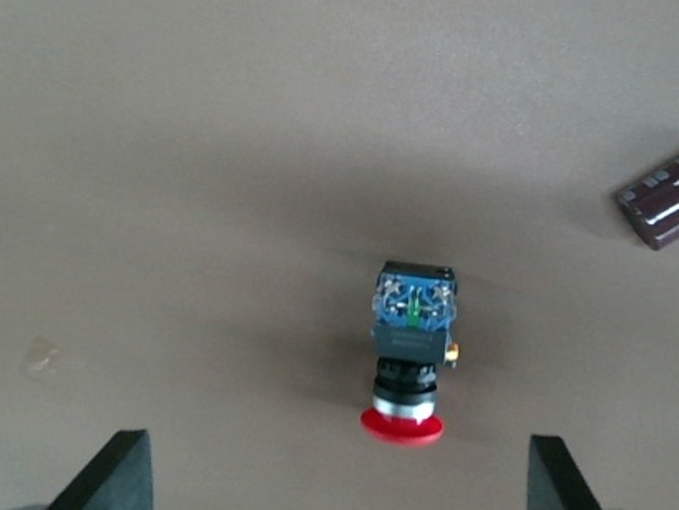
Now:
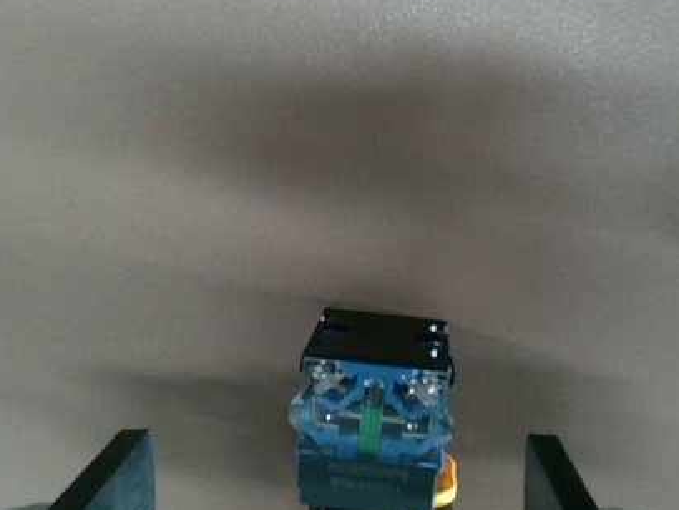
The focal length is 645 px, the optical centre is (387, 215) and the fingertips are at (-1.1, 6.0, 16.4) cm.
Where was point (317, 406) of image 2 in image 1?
[386, 300]
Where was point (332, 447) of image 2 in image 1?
[393, 322]
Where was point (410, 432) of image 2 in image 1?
[434, 315]
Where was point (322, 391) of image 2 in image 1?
[389, 292]
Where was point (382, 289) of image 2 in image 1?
[418, 249]
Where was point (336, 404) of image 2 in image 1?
[396, 299]
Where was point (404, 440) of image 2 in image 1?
[431, 319]
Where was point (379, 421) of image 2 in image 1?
[418, 308]
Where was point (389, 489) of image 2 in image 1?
[422, 346]
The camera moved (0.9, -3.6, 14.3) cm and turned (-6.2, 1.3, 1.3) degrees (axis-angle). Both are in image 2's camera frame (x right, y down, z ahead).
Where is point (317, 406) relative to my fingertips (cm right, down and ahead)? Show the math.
Match in image 1: (386, 300)
Lens distortion: small
Corrected for the turn = (386, 300) rotated by (6.2, -1.3, -1.3) degrees = (373, 230)
Shift in y = 230 - 406 = -176 px
Pixels from centre = 230 - 215 = 15 px
Depth = (focal length · move down - pixels from centre · move ahead) / shift = (645 · (-3.6) - 15 · 14.3) / (-176) = (-2322 - 214.5) / (-176) = -2536.5 / (-176) = 14.4 cm
Right of the camera = (x - centre x) · depth / focal length = (317 - 387) · 14.4 / 645 = -1.6 cm
Down from the camera = (y - centre y) · depth / focal length = (406 - 215) · 14.4 / 645 = 4.3 cm
Offset = (right, down, depth) - fingertips = (-1.6, 4.3, 14.4) - (-1.1, 6.0, 16.4) = (-0.5, -1.7, -2.0) cm
Is that point where the fingertips would close? no
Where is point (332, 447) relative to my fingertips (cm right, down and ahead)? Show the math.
Match in image 1: (393, 322)
Lens distortion: small
Corrected for the turn = (393, 322) rotated by (6.2, -1.3, -1.3) degrees = (380, 251)
Shift in y = 251 - 447 = -196 px
Pixels from centre = 251 - 215 = 36 px
Depth = (focal length · move down - pixels from centre · move ahead) / shift = (645 · (-3.6) - 36 · 14.3) / (-196) = (-2322 - 514.8) / (-196) = -2836.8 / (-196) = 14.5 cm
Right of the camera = (x - centre x) · depth / focal length = (332 - 387) · 14.5 / 645 = -1.2 cm
Down from the camera = (y - centre y) · depth / focal length = (447 - 215) · 14.5 / 645 = 5.2 cm
Offset = (right, down, depth) - fingertips = (-1.2, 5.2, 14.5) - (-1.1, 6.0, 16.4) = (-0.1, -0.8, -1.9) cm
Is that point where the fingertips would close? yes
